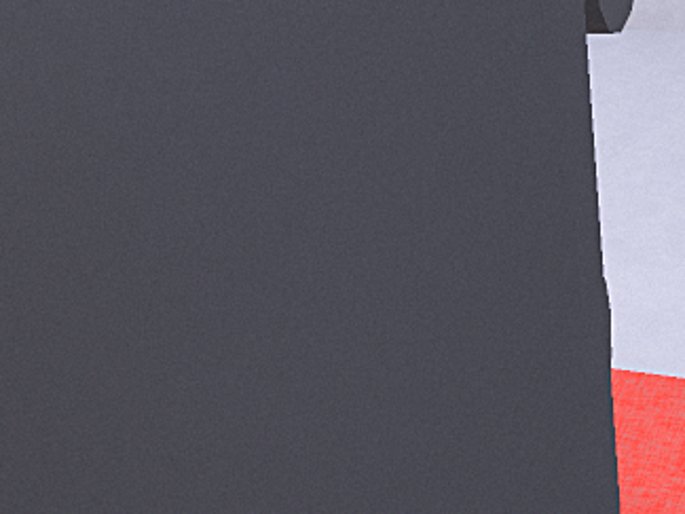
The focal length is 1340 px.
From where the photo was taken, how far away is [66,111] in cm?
26.9

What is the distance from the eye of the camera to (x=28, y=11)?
0.257 metres

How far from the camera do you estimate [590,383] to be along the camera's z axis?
394 mm

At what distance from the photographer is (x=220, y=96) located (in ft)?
0.947

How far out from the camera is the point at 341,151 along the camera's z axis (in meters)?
0.312
